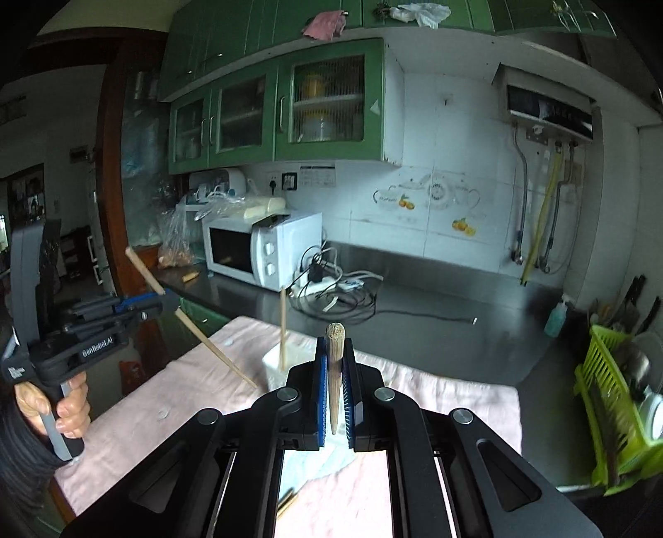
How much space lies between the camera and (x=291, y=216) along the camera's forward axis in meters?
0.937

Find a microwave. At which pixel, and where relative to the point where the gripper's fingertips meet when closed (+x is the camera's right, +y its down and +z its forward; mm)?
[261, 248], offset (-240, -150, 729)

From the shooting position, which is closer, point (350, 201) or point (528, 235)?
point (528, 235)

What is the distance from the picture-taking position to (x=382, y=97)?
0.558 meters

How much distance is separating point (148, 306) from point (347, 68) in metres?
0.837

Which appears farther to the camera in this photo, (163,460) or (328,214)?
(328,214)

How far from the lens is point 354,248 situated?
110.5 cm

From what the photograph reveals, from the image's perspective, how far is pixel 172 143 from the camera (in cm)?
97.0

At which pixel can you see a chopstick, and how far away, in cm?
(283, 327), 41.8 cm

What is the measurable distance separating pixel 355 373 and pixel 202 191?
134.1 centimetres

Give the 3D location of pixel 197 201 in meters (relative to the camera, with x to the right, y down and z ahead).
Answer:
(-0.689, -0.416, 1.147)

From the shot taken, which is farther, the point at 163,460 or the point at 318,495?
the point at 318,495

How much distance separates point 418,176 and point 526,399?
0.840m

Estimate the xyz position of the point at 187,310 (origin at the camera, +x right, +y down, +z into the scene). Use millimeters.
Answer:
(-598, 121, 943)

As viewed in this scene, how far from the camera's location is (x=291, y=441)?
0.066 m

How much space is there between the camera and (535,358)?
0.573 metres

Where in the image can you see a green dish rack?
(613, 397)

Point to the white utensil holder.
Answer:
[276, 364]

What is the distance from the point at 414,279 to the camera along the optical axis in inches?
40.35

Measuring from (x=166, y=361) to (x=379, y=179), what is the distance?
1545mm

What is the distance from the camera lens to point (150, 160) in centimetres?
100.1
